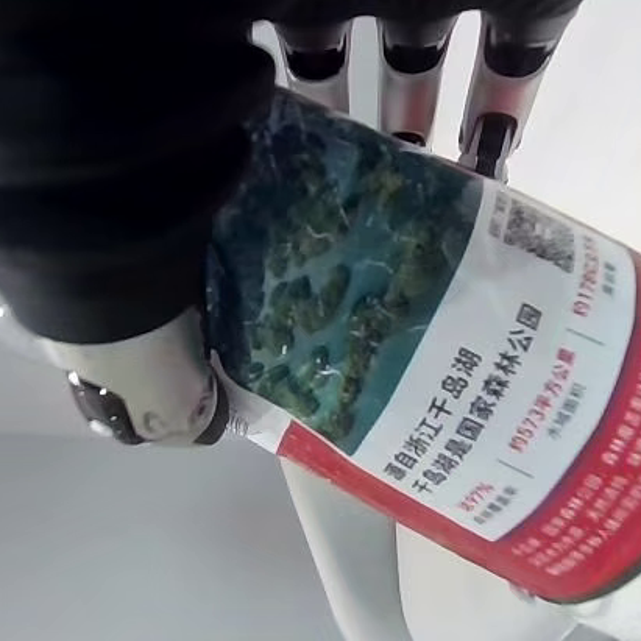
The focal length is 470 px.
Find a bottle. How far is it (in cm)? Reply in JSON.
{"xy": [501, 376], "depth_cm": 7.0}
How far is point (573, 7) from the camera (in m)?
0.082
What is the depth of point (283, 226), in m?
0.075
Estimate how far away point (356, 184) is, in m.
0.076
